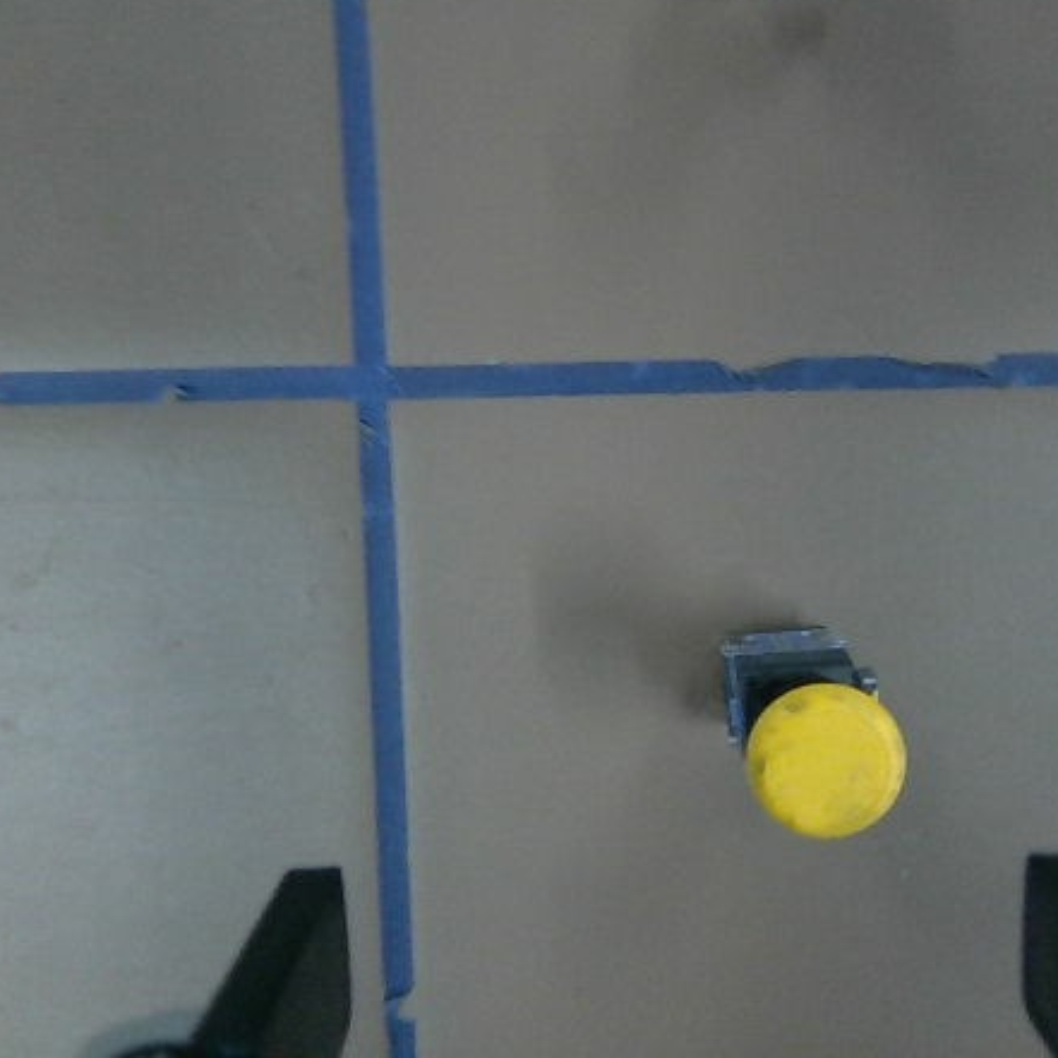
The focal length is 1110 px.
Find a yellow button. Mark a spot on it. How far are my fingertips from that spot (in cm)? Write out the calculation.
Where the fingertips would meet: pixel (679, 892), depth ≈ 16.0 cm
Yellow button: pixel (826, 747), depth ≈ 25.8 cm
Ahead = object depth − fingertip depth = 25.8 − 16.0 = 9.8 cm
Right of the fingertips ≈ 4.1 cm
Down from the fingertips ≈ 0.3 cm
Straight-line distance = √(ahead² + right² + down²) = √(9.8² + 4.1² + 0.3²) = 10.6 cm
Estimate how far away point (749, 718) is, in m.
0.293
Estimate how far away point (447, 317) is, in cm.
32.9
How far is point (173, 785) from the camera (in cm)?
34.6
